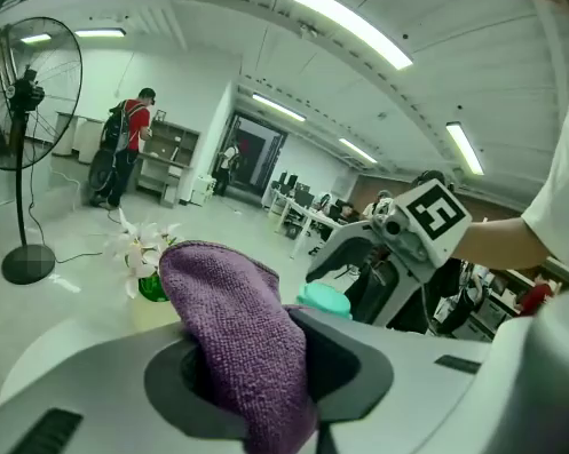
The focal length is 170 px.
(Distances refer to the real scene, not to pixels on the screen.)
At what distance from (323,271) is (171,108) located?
346.3 centimetres

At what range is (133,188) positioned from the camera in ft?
7.619

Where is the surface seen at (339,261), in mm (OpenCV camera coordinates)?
(81, 50, 250)

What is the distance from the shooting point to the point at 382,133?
3.292 m

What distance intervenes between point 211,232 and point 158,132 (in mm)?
2025

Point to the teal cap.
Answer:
[329,299]

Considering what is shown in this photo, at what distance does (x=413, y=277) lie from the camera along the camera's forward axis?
6.63 inches

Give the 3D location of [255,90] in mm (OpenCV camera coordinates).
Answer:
(-557, -2963, 3132)

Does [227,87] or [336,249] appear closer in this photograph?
[336,249]

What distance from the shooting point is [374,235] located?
0.217m

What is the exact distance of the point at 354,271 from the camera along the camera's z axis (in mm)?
3124

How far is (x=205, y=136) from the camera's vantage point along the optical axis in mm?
2552

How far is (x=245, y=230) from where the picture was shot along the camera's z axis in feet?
9.799

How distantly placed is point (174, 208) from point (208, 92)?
2.097 metres

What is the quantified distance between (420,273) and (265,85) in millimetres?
4358

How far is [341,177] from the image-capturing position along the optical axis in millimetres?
5489

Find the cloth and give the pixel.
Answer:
(232,318)

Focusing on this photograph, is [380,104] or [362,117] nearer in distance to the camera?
[380,104]

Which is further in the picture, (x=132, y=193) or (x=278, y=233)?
(x=278, y=233)
